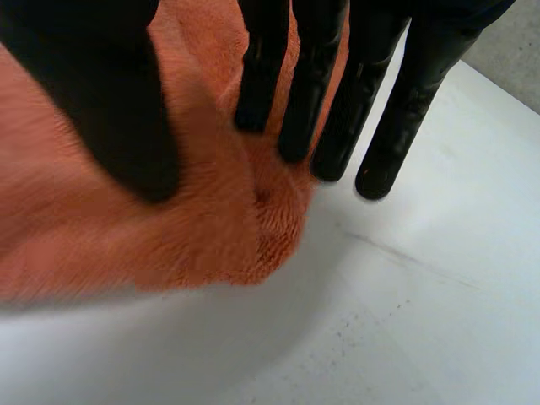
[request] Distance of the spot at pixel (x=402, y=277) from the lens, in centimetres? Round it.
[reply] 17 cm
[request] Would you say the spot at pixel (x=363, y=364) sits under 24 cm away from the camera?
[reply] yes
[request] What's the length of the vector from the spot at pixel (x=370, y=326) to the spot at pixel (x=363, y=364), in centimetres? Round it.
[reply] 2 cm
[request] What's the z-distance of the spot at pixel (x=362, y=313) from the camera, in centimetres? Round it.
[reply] 15 cm
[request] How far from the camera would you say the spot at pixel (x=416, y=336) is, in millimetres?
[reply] 151 mm
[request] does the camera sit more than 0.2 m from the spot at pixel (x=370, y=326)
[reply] no
